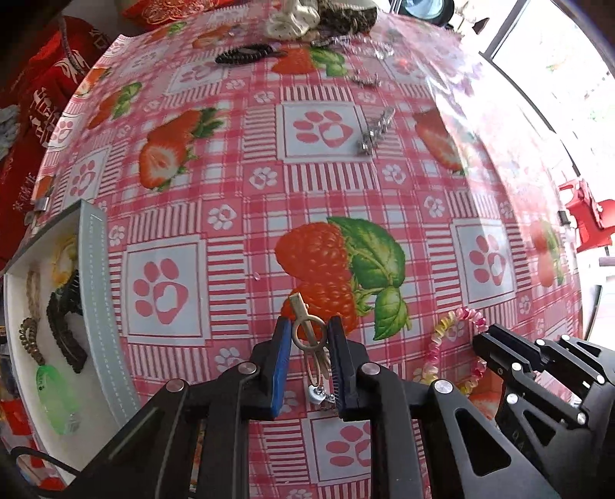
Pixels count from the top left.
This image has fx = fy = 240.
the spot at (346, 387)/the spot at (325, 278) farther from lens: spot at (325, 278)
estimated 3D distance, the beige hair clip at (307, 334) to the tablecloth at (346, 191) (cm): 9.9
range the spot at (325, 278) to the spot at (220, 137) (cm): 14.0
